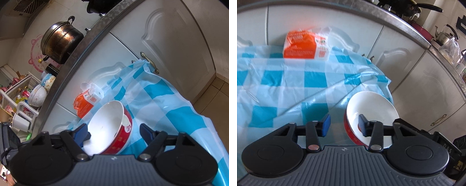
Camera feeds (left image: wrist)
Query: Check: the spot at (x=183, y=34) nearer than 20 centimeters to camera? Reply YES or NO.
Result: NO
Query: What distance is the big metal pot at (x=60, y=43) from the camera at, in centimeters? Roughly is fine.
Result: 44 centimeters
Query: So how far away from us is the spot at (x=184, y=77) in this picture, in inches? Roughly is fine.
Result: 18 inches
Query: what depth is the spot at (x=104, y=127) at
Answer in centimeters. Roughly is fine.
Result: 20 centimeters
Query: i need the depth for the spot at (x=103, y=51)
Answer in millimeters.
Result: 366 millimeters
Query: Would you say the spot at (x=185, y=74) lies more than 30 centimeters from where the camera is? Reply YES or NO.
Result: YES
